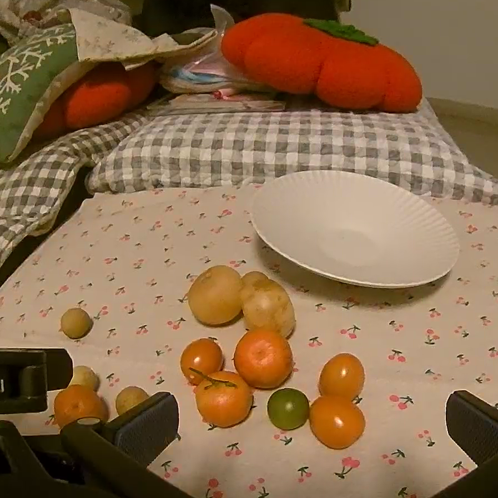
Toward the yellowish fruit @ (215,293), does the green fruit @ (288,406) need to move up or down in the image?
Up
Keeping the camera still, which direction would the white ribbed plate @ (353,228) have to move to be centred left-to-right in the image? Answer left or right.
Left
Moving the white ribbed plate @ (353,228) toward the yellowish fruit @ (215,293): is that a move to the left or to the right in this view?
Left
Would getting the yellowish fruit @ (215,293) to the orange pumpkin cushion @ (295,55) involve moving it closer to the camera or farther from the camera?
Farther
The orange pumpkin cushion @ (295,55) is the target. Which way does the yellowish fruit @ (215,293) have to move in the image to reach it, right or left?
Right
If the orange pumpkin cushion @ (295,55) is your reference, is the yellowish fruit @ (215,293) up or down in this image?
Down
